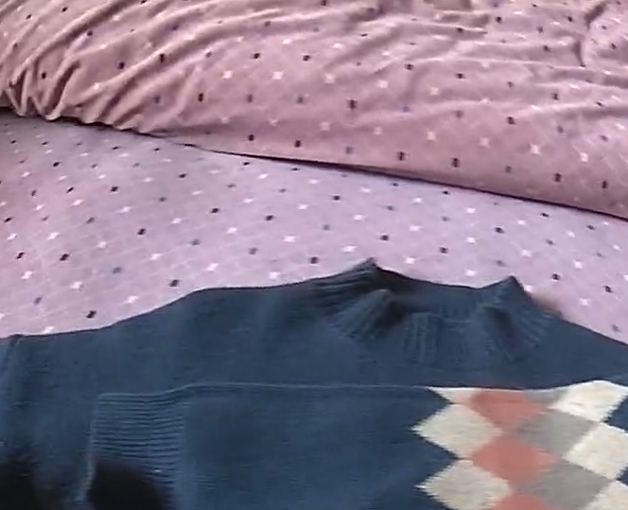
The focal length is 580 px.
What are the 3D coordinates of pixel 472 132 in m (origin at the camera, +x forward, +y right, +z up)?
(0.559, 0.156, 0.125)

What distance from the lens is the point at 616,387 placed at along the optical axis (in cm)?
35.0

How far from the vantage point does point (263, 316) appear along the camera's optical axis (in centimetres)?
41.5

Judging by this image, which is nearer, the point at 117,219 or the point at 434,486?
the point at 434,486

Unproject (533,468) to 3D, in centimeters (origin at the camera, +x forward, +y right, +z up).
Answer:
(31.8, 13.6, -12.2)

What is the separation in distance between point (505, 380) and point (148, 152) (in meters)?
0.450

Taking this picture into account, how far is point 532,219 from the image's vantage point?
1.842ft

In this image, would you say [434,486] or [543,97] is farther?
[543,97]

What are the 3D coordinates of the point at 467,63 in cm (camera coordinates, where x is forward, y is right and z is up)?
(58.4, 16.3, 20.7)

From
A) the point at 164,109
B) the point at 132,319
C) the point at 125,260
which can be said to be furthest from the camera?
the point at 164,109

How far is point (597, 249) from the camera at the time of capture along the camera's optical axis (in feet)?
1.740

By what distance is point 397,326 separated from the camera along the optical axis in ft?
1.368

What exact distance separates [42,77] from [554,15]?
0.627m

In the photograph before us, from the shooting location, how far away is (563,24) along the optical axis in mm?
658

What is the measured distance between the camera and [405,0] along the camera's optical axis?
0.639 m

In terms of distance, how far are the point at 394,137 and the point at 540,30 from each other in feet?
0.886

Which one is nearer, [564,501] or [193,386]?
[564,501]

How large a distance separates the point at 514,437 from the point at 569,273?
8.51 inches

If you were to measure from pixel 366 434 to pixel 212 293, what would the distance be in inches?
6.13

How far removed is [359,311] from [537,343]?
0.442 feet

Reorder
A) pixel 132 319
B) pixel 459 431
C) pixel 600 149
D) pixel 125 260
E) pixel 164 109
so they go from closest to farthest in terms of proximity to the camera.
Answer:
pixel 459 431 < pixel 132 319 < pixel 125 260 < pixel 600 149 < pixel 164 109

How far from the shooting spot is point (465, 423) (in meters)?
0.346

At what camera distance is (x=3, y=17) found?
640 mm
